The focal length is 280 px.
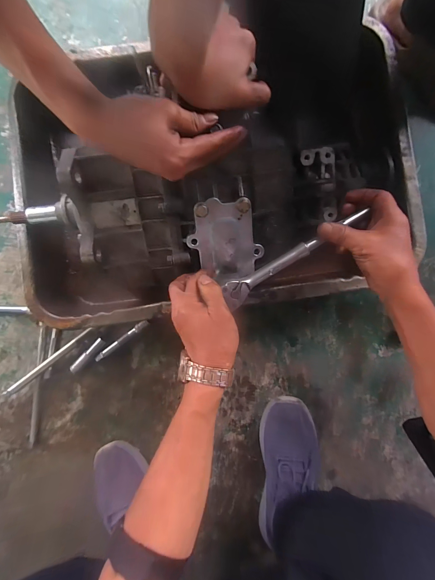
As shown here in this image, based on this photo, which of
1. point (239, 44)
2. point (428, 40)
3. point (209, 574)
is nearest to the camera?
point (239, 44)

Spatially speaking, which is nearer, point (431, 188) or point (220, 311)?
point (220, 311)

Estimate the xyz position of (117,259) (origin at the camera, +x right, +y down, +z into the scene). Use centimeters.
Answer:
(-14.1, -4.5, 38.7)

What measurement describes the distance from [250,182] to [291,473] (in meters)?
0.46

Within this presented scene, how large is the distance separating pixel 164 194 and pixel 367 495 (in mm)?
651

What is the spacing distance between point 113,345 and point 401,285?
1.545 feet

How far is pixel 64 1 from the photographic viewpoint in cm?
51.5

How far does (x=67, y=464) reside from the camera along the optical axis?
55.9cm

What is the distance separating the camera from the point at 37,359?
537 mm

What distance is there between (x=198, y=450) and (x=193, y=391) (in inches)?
2.22

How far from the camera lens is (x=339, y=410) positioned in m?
0.54

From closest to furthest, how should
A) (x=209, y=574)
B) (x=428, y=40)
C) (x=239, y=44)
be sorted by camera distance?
1. (x=239, y=44)
2. (x=428, y=40)
3. (x=209, y=574)

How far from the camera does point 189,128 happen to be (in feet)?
0.85

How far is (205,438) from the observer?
0.30 metres

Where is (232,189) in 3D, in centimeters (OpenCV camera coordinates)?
(2.0, -13.4, 35.3)

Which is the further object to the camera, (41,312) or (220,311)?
(41,312)

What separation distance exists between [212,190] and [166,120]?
0.396 feet

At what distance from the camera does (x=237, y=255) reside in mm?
376

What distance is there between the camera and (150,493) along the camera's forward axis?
286 millimetres

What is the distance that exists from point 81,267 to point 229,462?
1.530 ft

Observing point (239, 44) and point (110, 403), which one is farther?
point (110, 403)

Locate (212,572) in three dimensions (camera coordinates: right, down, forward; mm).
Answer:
(-8, 501, 527)

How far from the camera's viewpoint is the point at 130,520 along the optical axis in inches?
11.19
